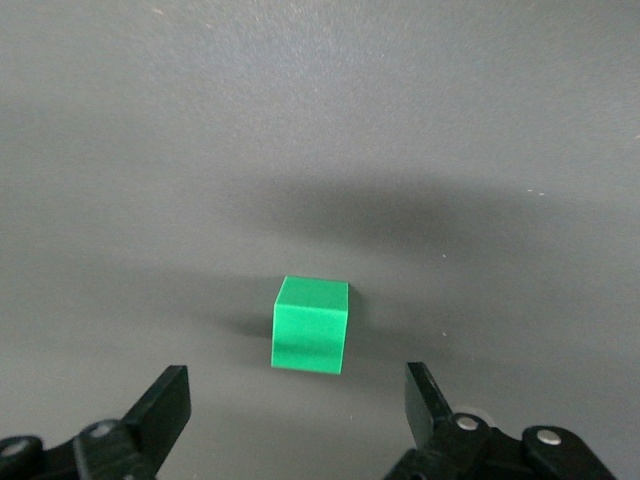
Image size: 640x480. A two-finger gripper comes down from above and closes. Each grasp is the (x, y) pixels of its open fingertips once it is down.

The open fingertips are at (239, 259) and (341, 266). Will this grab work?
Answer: No

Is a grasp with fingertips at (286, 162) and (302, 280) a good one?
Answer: No

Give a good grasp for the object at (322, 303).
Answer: [[260, 310], [367, 319]]

